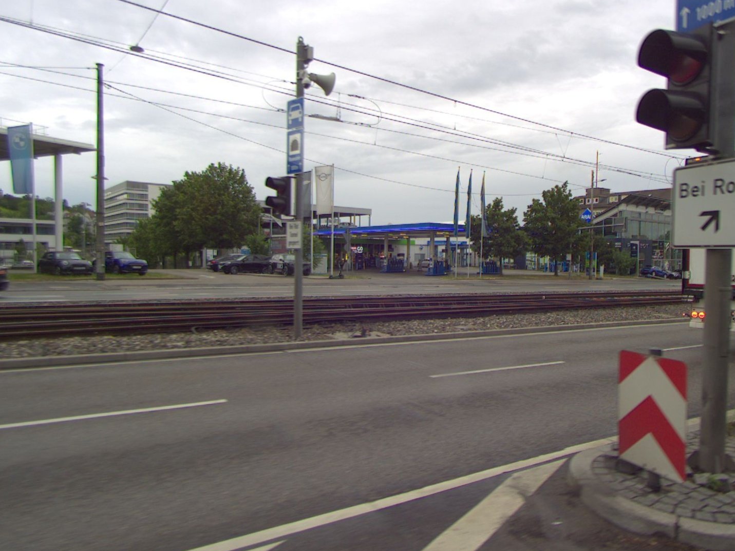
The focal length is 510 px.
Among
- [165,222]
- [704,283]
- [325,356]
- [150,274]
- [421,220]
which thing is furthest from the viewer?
[165,222]

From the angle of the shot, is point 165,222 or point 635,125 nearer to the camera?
point 635,125

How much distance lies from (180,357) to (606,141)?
7.33 meters

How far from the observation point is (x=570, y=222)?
53.6 metres

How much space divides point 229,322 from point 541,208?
50.0m

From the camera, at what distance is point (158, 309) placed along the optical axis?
13.2m

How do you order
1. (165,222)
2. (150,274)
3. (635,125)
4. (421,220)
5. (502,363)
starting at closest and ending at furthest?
(635,125)
(502,363)
(150,274)
(421,220)
(165,222)

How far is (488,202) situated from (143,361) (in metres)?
48.4

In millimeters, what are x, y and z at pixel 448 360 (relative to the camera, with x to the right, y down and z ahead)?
(1407, 1413, 8656)

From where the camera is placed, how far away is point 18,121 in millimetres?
29546

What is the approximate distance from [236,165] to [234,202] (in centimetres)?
424

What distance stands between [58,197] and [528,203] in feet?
144

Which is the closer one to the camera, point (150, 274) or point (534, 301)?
point (534, 301)

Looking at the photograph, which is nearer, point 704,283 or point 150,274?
point 704,283

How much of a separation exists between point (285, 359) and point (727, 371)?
741cm

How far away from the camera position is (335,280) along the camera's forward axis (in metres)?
33.5

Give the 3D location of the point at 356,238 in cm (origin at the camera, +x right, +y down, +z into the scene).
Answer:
(-162, -568, 7991)

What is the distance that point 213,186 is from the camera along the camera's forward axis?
185ft

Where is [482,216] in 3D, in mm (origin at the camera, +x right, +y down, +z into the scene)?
(11295, -5518, 48840)

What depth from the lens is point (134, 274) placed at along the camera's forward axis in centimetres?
3047

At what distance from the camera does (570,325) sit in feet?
47.8

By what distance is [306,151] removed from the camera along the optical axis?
10.7 m

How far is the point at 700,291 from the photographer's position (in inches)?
382
